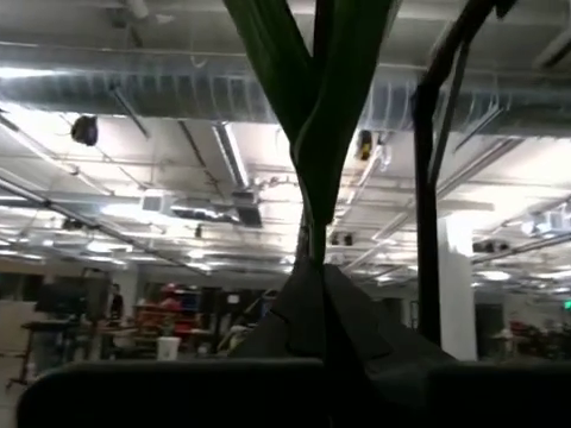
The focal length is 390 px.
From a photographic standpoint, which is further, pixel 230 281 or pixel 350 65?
pixel 230 281

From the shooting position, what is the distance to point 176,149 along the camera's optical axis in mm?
3840

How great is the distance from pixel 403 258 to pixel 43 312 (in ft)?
15.196

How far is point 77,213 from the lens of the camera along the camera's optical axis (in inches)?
188.04

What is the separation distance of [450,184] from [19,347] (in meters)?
5.249

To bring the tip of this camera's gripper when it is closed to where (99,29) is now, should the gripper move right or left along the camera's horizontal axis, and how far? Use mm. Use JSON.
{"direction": "left", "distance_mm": 1156}

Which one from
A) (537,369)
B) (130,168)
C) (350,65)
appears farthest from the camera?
(130,168)

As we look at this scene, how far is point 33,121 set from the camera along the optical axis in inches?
129.64

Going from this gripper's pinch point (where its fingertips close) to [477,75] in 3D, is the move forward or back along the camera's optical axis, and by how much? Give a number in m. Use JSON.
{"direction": "forward", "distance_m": 2.173}

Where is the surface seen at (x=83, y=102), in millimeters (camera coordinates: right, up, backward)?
(-1317, 726, -2510)

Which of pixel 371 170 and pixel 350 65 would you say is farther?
pixel 371 170

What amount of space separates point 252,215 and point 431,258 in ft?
13.768

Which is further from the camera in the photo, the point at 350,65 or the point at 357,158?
the point at 357,158

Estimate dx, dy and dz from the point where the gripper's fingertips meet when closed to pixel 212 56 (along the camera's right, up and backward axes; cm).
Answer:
(-46.3, 99.5, -227.5)

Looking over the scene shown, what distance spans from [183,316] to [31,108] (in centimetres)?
310.2

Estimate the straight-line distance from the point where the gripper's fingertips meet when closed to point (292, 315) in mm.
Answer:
38

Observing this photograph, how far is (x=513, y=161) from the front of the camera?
355.3 cm

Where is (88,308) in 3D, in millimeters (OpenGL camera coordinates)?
(-2493, -1198, -4849)

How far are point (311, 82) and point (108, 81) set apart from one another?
2650mm

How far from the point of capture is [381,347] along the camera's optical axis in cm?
6.3

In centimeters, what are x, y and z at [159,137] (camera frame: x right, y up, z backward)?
(-118.3, 72.3, -363.6)

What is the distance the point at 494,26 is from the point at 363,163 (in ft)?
5.530

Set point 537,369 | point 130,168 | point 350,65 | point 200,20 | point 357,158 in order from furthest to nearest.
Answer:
point 130,168 → point 357,158 → point 200,20 → point 350,65 → point 537,369

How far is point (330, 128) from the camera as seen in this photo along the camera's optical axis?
0.102m

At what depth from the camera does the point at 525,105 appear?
2.290 m

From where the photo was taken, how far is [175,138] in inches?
143.88

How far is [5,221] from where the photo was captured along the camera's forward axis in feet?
15.364
